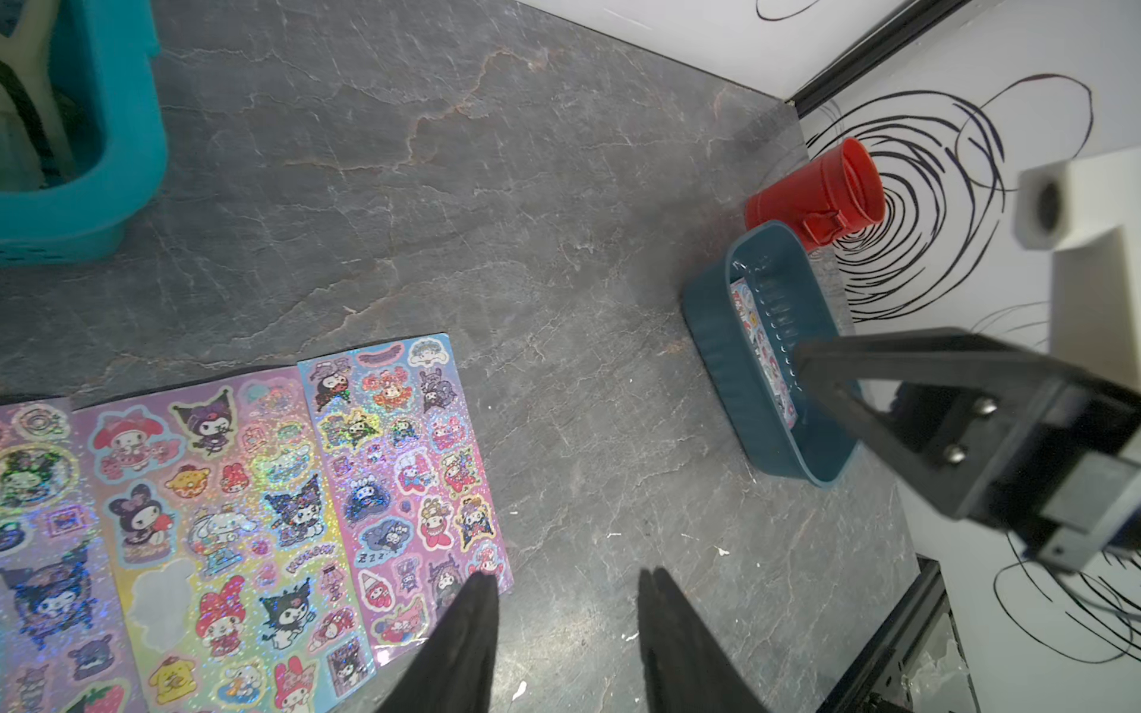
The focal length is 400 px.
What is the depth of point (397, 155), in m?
0.284
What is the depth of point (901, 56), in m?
0.580
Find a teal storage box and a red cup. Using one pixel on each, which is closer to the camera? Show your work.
Teal storage box: at (786, 305), depth ≈ 48.0 cm
Red cup: at (826, 201), depth ≈ 43.3 cm
Depths: 43.3 < 48.0
Closer: red cup
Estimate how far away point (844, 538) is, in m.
0.505
